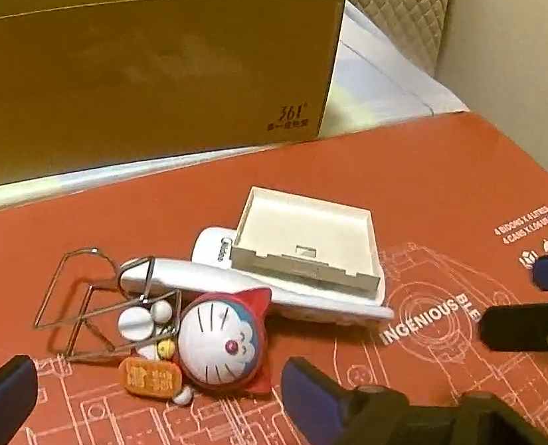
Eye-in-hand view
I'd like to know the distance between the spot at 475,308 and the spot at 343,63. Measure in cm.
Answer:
33.6 centimetres
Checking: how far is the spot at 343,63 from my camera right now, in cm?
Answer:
54.6 centimetres
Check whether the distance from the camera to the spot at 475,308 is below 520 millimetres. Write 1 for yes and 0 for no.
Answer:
1
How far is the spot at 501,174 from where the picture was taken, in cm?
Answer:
43.8 centimetres
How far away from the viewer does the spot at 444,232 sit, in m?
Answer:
0.362 metres
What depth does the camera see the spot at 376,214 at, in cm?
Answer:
36.3 centimetres
